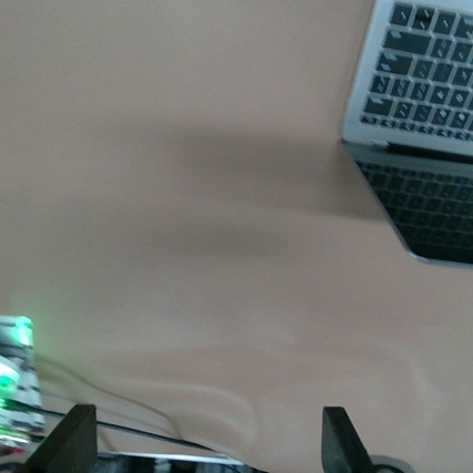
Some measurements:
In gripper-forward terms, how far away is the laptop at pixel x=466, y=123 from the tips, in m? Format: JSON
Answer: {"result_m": 0.257}
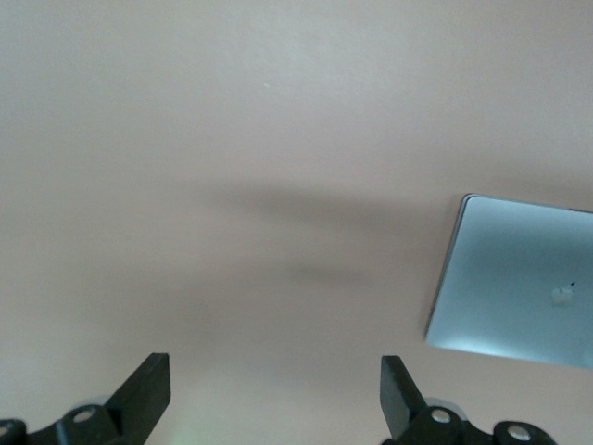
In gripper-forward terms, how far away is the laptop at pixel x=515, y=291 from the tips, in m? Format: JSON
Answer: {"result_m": 0.289}
